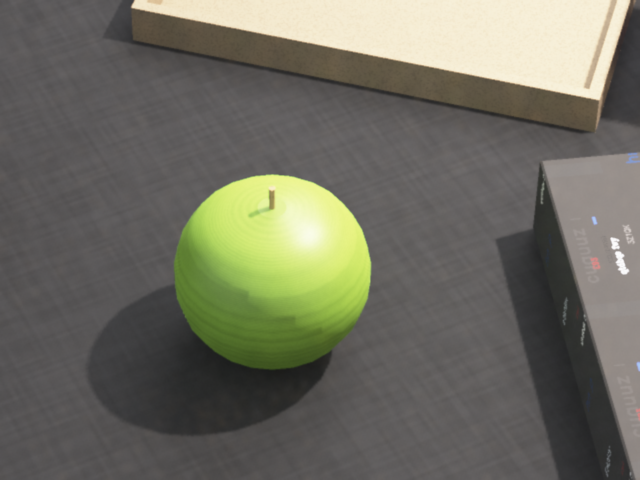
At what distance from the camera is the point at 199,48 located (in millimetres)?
1072

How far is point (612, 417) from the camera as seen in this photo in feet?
2.894

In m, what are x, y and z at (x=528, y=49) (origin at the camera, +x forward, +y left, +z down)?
(1.074, -0.092, -0.084)

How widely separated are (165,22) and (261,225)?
0.634 feet

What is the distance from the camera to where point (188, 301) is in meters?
0.914

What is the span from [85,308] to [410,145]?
0.163 meters

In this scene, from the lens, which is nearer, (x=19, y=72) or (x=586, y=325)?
(x=586, y=325)

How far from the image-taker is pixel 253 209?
90.7 cm

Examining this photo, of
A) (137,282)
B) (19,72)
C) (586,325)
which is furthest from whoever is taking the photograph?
(19,72)

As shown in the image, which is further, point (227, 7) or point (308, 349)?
point (227, 7)

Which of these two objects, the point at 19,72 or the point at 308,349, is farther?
the point at 19,72

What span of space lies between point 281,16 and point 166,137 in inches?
3.56

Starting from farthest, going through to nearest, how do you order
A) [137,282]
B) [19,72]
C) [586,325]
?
[19,72]
[137,282]
[586,325]

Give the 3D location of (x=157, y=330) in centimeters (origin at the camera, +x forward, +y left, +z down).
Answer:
(95.7, 6.4, 3.6)

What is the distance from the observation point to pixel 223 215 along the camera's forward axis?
90.9 cm

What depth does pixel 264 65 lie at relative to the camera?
1.068 m

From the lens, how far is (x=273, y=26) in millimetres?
1083

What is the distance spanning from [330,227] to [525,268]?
110mm

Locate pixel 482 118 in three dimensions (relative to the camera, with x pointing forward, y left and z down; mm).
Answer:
(1046, -70, -52)

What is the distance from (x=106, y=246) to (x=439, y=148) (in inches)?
5.91

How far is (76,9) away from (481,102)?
0.190 meters

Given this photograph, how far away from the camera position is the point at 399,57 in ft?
3.428

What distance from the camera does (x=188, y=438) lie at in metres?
0.919
